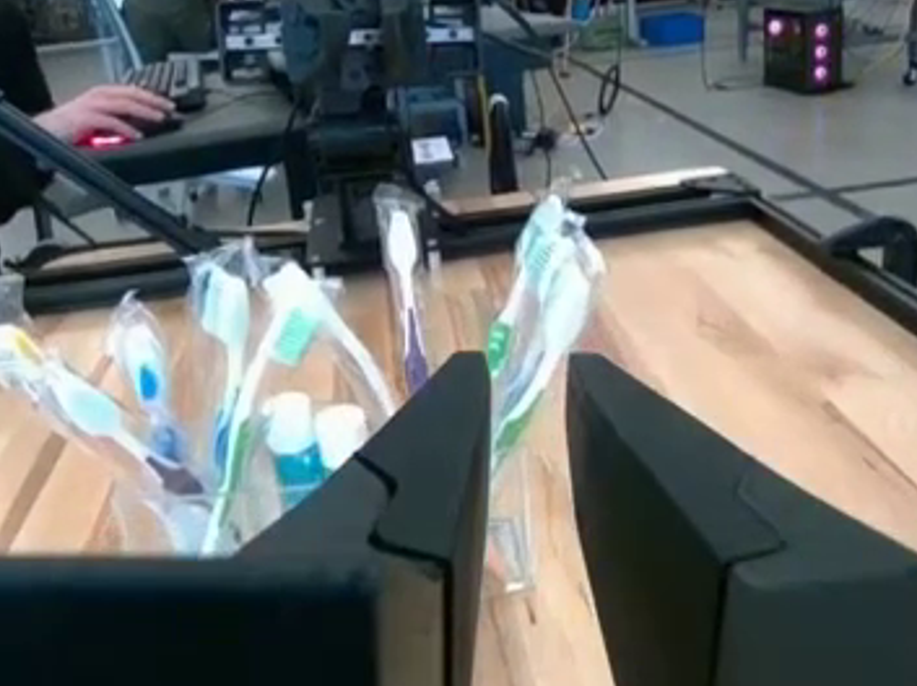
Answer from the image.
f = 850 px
Does reaching the white cap @ (339, 422) mean moving the hand left or right? Return JSON.
Answer: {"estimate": "left"}
How much more must the gripper move forward for its fingers to be level with the white cap @ (339, 422), in mm? Return JSON.
Answer: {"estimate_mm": 222}
Quick one: in the hand's frame, is the white cap @ (339, 422) up or down from the tool line, and how far, in mm? Return JSON. Count up as positive.
Answer: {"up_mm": -148}
